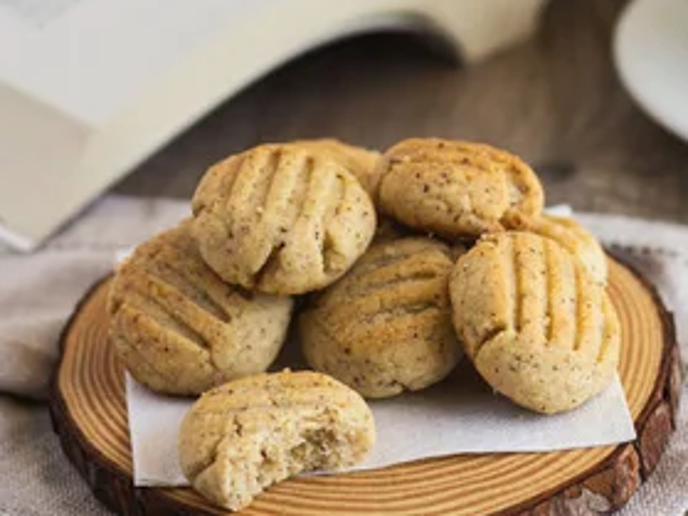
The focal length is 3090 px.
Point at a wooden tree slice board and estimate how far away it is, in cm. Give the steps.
Location: (378, 497)
Endpoints: (92, 482), (654, 467)
Span in the image = √((654 - 92)² + (482 - 467)²) = 562 px
True span ≈ 10.8 cm
Depth = focal length · true span / span in the image = 3090 · 10.8 / 562 = 59.4 cm
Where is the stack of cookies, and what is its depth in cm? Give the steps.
Location: (356, 302)
Endpoints: (114, 346), (602, 253)
Span in the image = √((602 - 114)² + (346 - 253)²) = 497 px
True span ≈ 9.9 cm
Depth = focal length · true span / span in the image = 3090 · 9.9 / 497 = 61.6 cm
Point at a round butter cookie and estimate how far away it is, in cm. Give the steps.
Location: (272, 433)
Endpoints: (178, 455), (368, 411)
Span in the image = √((368 - 178)² + (455 - 411)²) = 195 px
True span ≈ 3.7 cm
Depth = focal length · true span / span in the image = 3090 · 3.7 / 195 = 58.6 cm
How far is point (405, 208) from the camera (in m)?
0.633
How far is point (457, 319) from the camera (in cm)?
61.0
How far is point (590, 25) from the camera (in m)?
0.833
